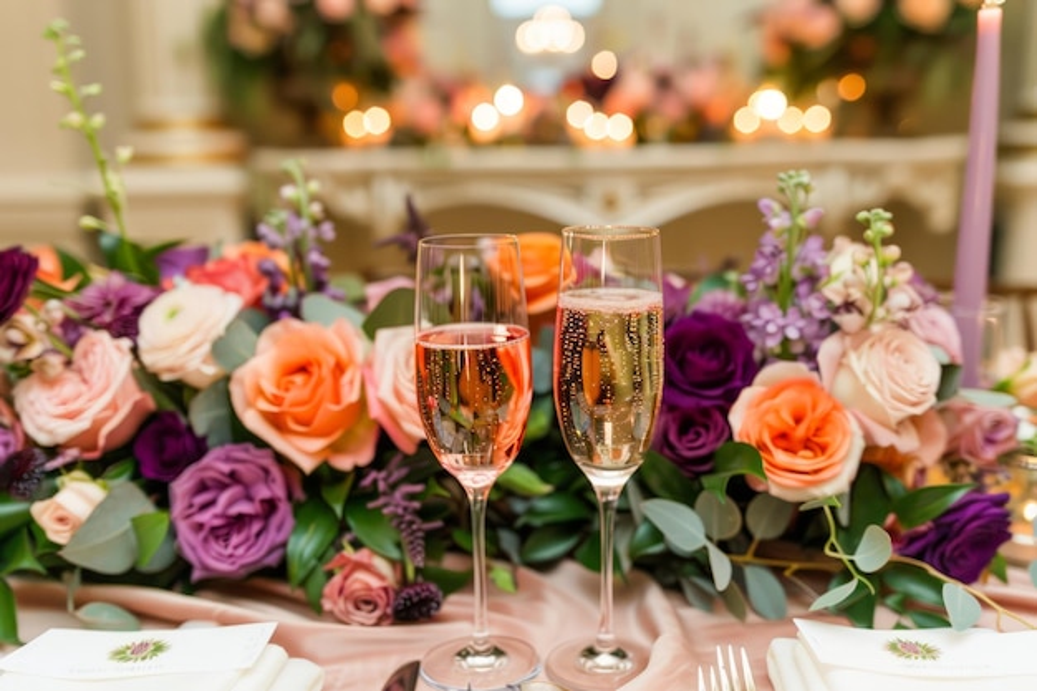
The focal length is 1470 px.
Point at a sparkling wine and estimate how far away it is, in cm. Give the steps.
Position in the image: (608, 376)
Endpoints: (603, 483), (610, 289)
Span in the image = sqrt((610 - 603)^2 + (483 - 289)^2) = 194 px
True span: about 9.5 cm
Depth = focal length * true span / span in the image = 1470 * 9.5 / 194 = 72.0 cm
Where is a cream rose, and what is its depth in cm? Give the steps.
Position in the image: (85, 398)
Endpoints: (24, 428), (133, 375)
Span in the image = sqrt((133 - 24)^2 + (428 - 375)^2) = 121 px
True span: about 6.7 cm
Depth = focal length * true span / span in the image = 1470 * 6.7 / 121 = 81.4 cm
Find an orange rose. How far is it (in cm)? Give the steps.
Position in the image: (308, 395)
Endpoints: (270, 325), (350, 469)
Span in the image = sqrt((350 - 270)^2 + (469 - 325)^2) = 165 px
True span: about 8.8 cm
Depth = focal length * true span / span in the image = 1470 * 8.8 / 165 = 78.4 cm
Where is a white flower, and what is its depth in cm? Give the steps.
Position in the image: (186, 332)
Endpoints: (159, 378), (212, 285)
Span in the image = sqrt((212 - 159)^2 + (378 - 285)^2) = 107 px
True span: about 5.9 cm
Depth = focal length * true span / span in the image = 1470 * 5.9 / 107 = 81.1 cm
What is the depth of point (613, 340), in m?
0.72
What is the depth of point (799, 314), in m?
0.81
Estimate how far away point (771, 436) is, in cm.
77.6
